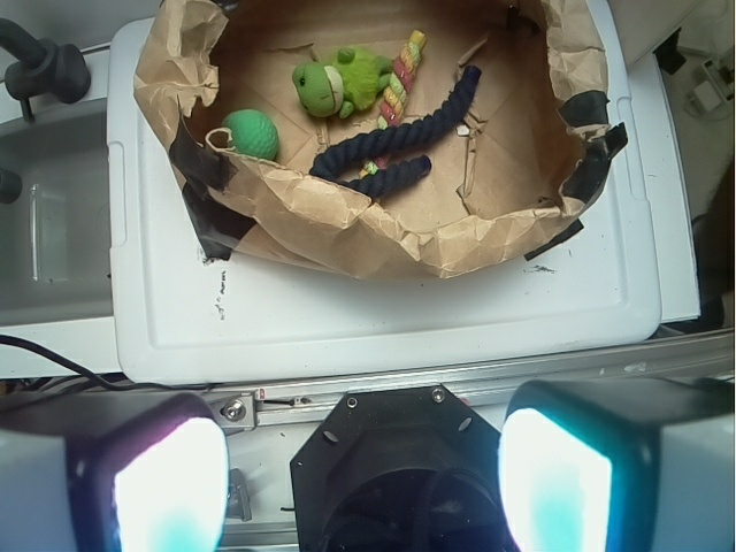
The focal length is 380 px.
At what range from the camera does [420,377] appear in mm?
272

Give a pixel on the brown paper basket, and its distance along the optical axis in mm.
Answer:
[381, 236], 165 mm

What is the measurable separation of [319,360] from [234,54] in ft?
0.793

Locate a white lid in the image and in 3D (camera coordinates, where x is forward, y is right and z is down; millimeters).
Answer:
(381, 311), at (275, 23, 21)

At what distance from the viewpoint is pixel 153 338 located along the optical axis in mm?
277

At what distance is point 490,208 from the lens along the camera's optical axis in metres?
0.277

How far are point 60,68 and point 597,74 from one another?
0.372 m

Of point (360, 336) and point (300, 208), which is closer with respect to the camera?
point (300, 208)

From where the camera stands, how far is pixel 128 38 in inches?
11.39

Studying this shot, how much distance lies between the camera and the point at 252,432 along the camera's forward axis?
27.3cm

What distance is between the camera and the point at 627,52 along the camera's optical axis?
0.901ft

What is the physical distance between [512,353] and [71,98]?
40.4 centimetres

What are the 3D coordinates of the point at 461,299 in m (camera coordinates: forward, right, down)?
(0.274, 0.081, 0.013)

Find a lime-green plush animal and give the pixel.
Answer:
[336, 79]

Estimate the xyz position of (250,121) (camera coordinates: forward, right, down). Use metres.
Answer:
(0.255, -0.068, -0.109)

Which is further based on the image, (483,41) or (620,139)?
(483,41)

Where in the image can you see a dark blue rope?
(404, 138)

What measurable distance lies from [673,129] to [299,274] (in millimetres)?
319

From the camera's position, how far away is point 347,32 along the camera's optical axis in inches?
11.11

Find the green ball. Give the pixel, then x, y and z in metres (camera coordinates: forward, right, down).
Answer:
(250, 133), at (0.256, -0.068, -0.101)

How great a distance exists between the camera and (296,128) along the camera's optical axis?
0.922 feet
